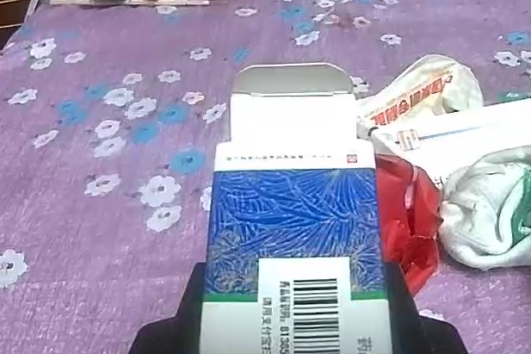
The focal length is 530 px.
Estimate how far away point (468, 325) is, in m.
0.207
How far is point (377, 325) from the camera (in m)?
0.091
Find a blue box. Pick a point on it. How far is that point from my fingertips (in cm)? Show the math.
Where the fingertips would meet: at (297, 279), depth ≈ 13.1 cm
Blue box: at (294, 255), depth ≈ 9.9 cm
Ahead = object depth - fingertip depth = 9.9 - 13.1 = -3.2 cm
Right of the fingertips ≈ 0.0 cm
Down from the fingertips ≈ -1.3 cm
Straight-line distance = sqrt(ahead^2 + right^2 + down^2) = sqrt((-3.2)^2 + 0.0^2 + (-1.3)^2) = 3.5 cm
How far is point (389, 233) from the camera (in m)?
0.206
